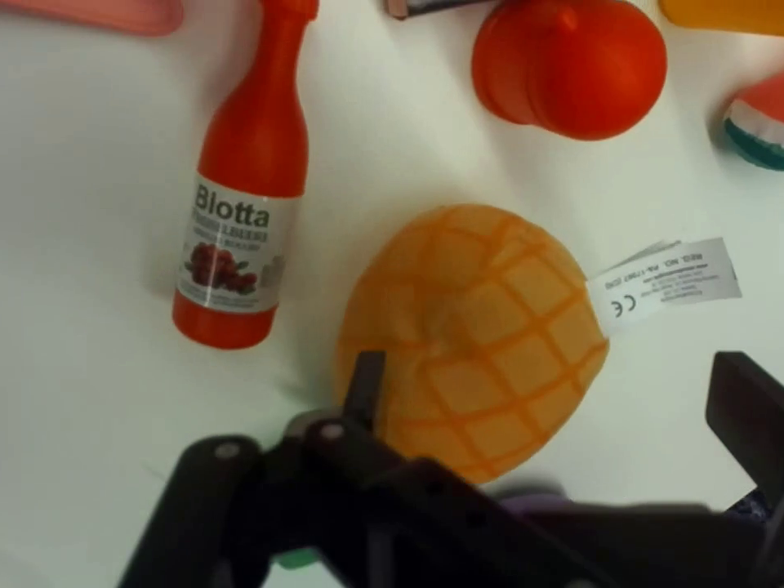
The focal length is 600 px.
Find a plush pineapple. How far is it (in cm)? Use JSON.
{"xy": [474, 331], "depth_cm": 17.6}
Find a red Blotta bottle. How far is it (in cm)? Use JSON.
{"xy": [239, 238], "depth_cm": 17.8}
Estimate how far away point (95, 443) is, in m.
0.224
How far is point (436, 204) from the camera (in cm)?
23.2
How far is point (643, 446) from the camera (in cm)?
34.4
